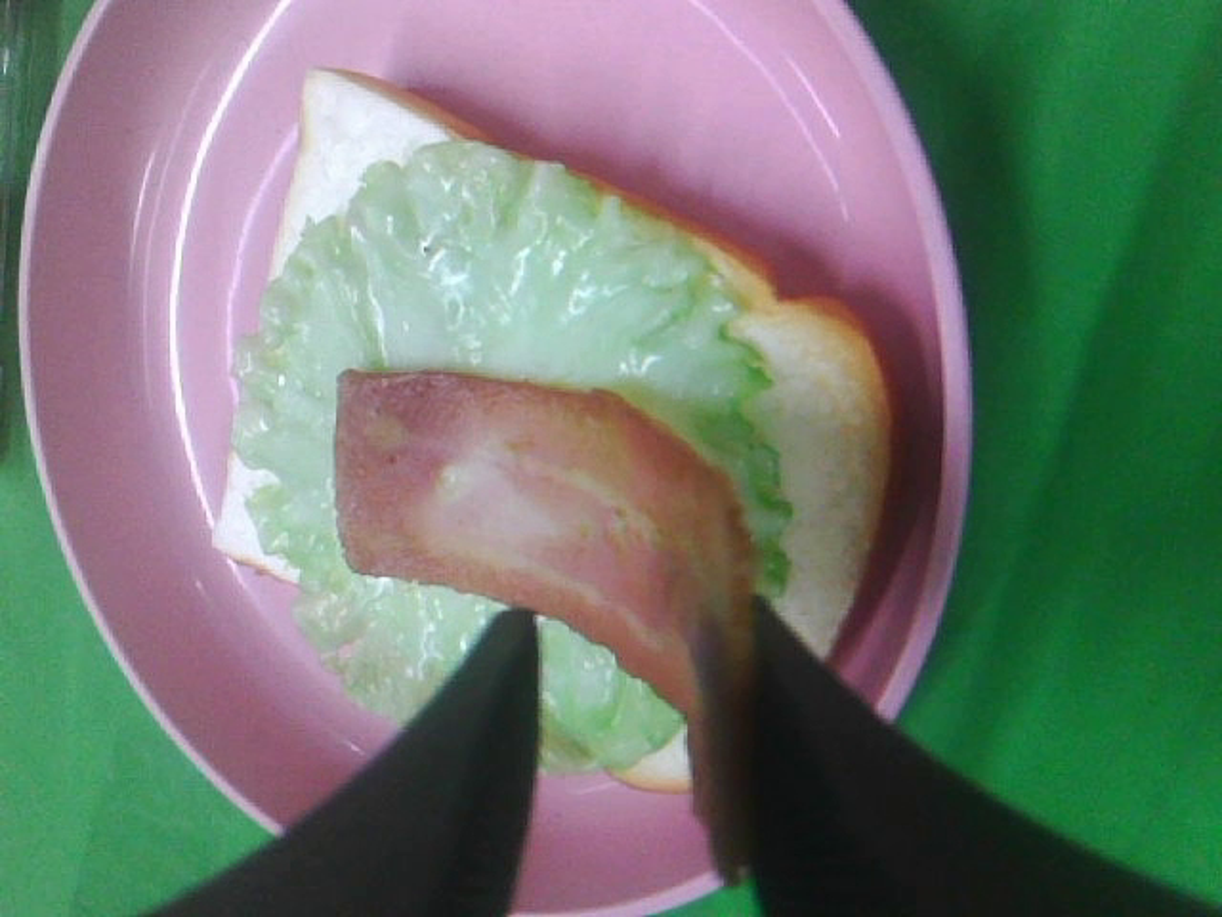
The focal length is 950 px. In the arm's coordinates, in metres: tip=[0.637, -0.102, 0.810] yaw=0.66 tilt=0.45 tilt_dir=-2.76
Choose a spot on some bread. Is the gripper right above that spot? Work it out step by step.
Bread: at (825, 415)
Spot straight below the gripper: (751, 513)
Offset right in the picture ~ 0.017 m
Offset up in the picture ~ 0.026 m
Picture right, in the arm's axes = (cos(yaw), sin(yaw)) = (cos(0.66), sin(0.66)) = (0.790, 0.613)
Picture up, in the arm's axes = (-sin(yaw), cos(yaw)) = (-0.613, 0.790)
Move = offset right * picture right + offset up * picture up = 0.017 * (0.790, 0.613) + 0.026 * (-0.613, 0.790) = (-0.003, 0.031) m
Target = tip + move = (0.637, -0.102) + (-0.003, 0.031) = (0.634, -0.071) m
Length of the move = sqrt((-0.003)**2 + 0.031**2) = 0.031 m
Lined up (within 0.02 m)? 0.031 >= 0.02, so no
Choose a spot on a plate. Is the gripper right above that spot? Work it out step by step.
Plate: at (753, 115)
Spot straight below the gripper: (751, 513)
Offset right in the picture ~ -0.003 m
Offset up in the picture ~ 0.071 m
Picture right, in the arm's axes = (cos(yaw), sin(yaw)) = (cos(0.66), sin(0.66)) = (0.790, 0.613)
Picture up, in the arm's axes = (-sin(yaw), cos(yaw)) = (-0.613, 0.790)
Move = offset right * picture right + offset up * picture up = -0.003 * (0.790, 0.613) + 0.071 * (-0.613, 0.790) = (-0.046, 0.054) m
Target = tip + move = (0.637, -0.102) + (-0.046, 0.054) = (0.591, -0.048) m
Length of the move = sqrt((-0.046)**2 + 0.054**2) = 0.071 m
Lined up (within 0.02 m)? 0.071 >= 0.02, so no
